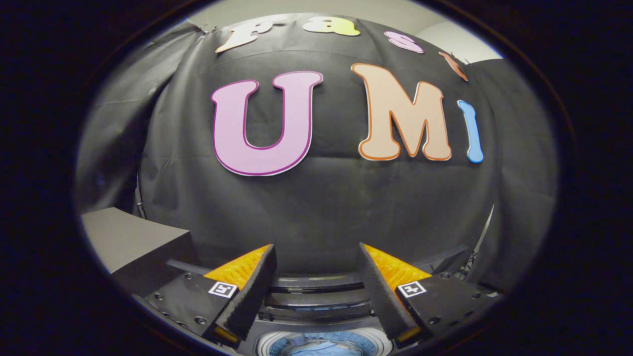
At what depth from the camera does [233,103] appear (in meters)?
0.353

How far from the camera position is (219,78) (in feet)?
1.137

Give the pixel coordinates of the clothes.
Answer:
[322,349]

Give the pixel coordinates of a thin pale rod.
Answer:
[485,231]

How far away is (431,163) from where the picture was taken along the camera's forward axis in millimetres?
368

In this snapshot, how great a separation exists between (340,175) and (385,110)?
0.685 feet

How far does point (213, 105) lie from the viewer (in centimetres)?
35.6

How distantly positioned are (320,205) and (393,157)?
0.215 m

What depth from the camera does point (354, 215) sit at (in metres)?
0.378

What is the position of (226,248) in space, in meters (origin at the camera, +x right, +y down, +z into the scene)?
(-0.267, 0.232, 0.389)

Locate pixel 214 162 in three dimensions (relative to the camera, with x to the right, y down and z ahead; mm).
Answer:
(-268, -49, 372)

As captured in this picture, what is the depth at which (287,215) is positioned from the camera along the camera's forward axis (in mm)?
380

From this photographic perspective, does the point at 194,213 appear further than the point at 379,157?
Yes

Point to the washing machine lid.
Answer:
(317,284)

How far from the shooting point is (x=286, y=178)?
14.55 inches

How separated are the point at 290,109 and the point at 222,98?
0.212m

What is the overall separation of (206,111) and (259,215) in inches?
14.64

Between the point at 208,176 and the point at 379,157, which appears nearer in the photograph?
the point at 379,157

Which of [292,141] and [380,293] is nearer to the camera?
[380,293]

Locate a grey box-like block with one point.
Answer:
(130,243)

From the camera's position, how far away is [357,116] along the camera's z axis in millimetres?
351
